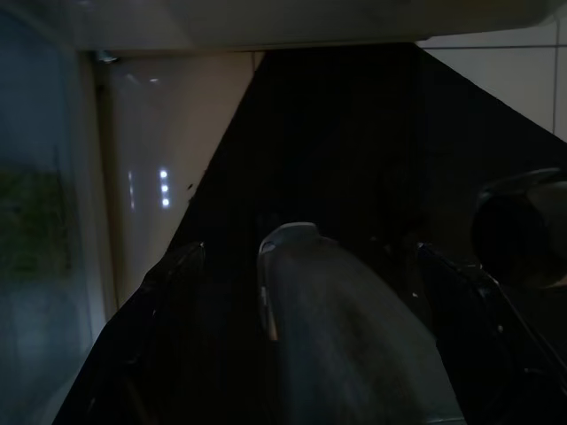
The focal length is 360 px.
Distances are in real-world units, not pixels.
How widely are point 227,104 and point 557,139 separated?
0.647 metres

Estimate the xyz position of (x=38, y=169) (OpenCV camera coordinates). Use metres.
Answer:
(-0.308, -0.056, 0.436)

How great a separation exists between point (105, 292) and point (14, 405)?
0.194m

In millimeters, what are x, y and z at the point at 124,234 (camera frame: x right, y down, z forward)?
(-271, 34, 595)

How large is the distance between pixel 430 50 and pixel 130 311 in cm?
70.3

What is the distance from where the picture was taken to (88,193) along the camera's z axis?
1.677ft

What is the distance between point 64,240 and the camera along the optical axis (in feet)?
1.541

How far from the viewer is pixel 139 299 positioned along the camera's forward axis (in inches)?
3.04

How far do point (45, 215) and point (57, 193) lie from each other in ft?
0.119

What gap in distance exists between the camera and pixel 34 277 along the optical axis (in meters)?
0.418

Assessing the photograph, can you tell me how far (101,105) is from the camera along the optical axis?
56.3 centimetres

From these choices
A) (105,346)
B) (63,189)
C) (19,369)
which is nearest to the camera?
(105,346)

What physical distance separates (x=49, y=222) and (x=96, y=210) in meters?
0.083

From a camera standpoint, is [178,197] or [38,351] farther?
[178,197]

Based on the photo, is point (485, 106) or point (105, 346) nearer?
point (105, 346)

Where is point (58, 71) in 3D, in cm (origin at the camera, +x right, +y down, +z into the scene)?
(-30.8, -19.5, 47.4)

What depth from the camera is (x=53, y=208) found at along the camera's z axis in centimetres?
45.6

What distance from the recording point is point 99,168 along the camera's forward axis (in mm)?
546

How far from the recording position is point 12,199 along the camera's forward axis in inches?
15.49

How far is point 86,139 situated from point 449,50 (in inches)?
24.90

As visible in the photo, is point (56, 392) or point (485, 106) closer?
point (56, 392)

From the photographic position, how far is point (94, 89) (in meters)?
0.549

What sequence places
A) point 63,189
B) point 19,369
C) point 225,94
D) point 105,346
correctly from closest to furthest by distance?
1. point 105,346
2. point 19,369
3. point 63,189
4. point 225,94
